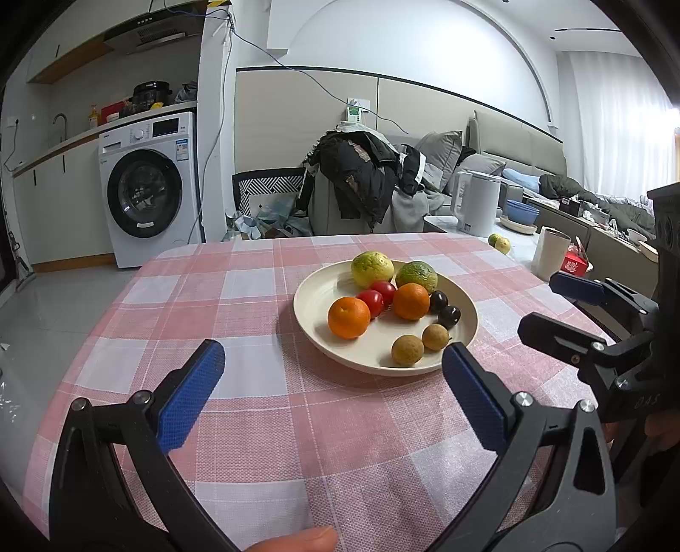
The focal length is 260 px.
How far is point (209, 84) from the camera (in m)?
1.01
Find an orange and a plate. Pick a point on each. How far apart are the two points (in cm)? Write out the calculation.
Orange: at (348, 315), depth ≈ 23.5 cm
Plate: at (366, 353), depth ≈ 23.2 cm
Offset across the image ≈ 4.1 cm
Depth offset = 23.5 - 23.2 = 0.3 cm
Distance = sqrt(offset across the image^2 + depth offset^2) = sqrt(4.1^2 + 0.3^2) = 4.1 cm
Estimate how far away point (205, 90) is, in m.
1.02
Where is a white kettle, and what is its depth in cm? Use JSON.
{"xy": [475, 215], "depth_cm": 81.9}
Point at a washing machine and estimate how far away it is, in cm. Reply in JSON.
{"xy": [147, 159], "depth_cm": 105.0}
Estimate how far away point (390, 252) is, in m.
0.45
